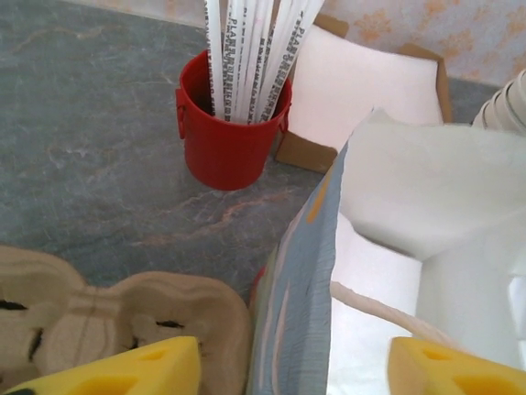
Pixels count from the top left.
How far do the arm's fingertips sit from the red cup @ (226, 153) in mm? A rough figure will do.
Answer: Approximately 268 millimetres
At what distance from the camera does the brown pulp cup carrier @ (61, 323) appear in mm? A rough figure will do.
Answer: Approximately 222 millimetres
With respect to the gripper, is the brown pulp cup carrier @ (61, 323) located on the left or on the right?
Answer: Left
